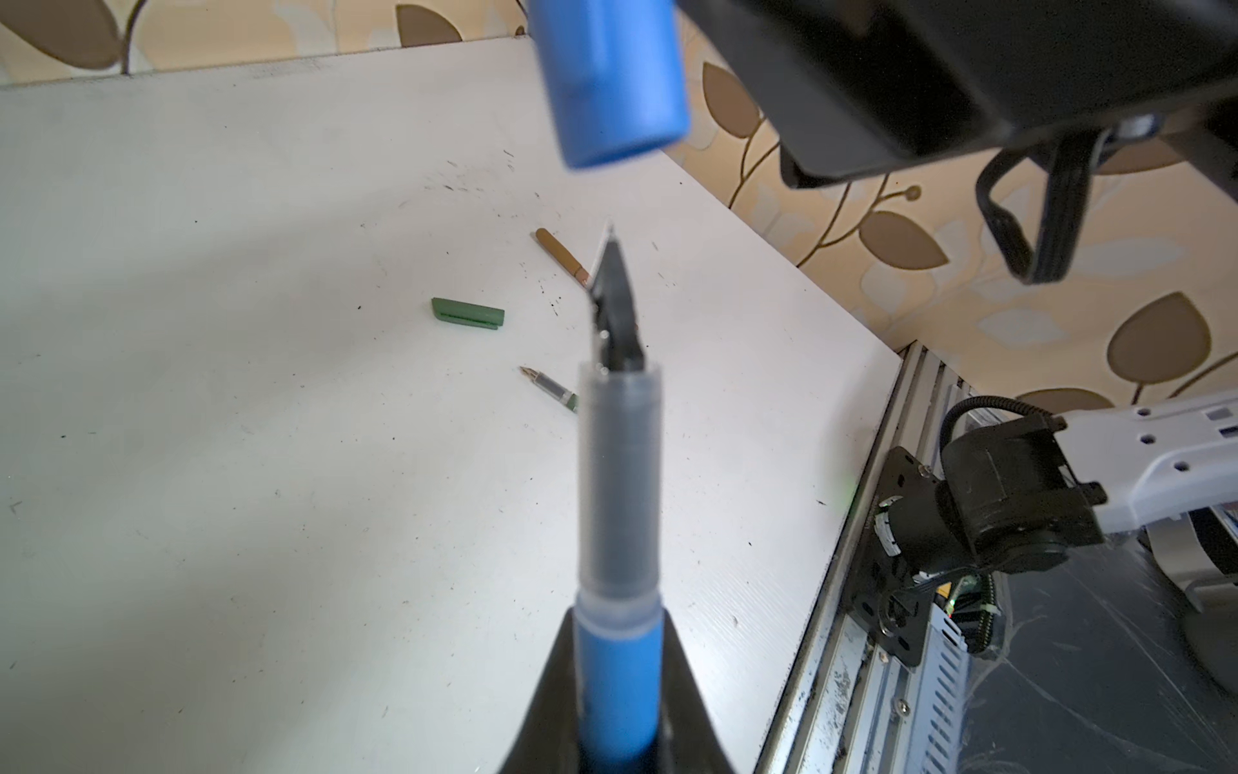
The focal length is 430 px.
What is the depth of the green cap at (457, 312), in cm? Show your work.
Actual size ≈ 5.7 cm
Edge pixels: (432, 308), (503, 321)
Size in the image = √((503 - 432)² + (321 - 308)²) = 72 px
Depth = focal length · actual size / size in the image = 430 · 5.7 / 72 = 34.0 cm
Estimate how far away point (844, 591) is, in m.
0.355
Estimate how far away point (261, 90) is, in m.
0.416
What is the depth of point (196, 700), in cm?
20.5
